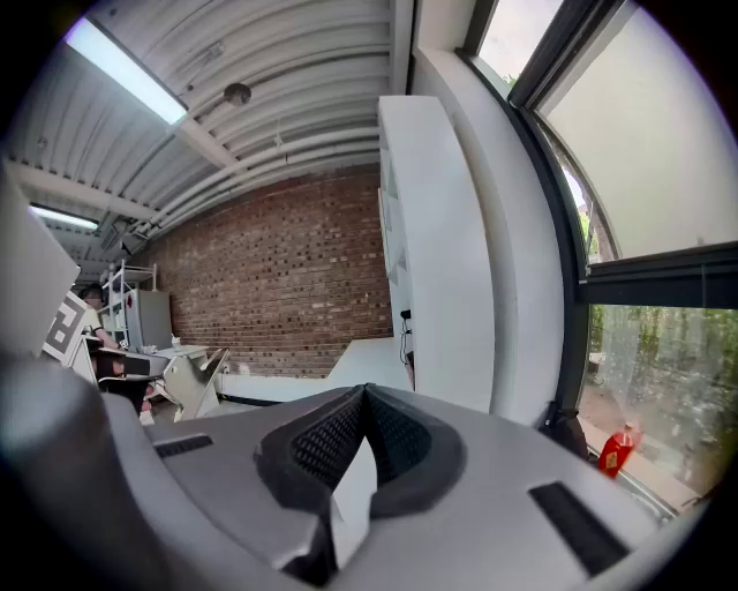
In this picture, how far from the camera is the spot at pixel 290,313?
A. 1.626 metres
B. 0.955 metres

A.

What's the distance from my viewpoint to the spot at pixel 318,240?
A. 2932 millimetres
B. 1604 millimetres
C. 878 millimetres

B.

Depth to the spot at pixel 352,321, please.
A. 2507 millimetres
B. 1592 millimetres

B.

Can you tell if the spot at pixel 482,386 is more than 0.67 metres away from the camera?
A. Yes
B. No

B.

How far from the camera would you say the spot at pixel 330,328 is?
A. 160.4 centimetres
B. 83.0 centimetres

A.

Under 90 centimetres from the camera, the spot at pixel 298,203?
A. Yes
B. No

B.

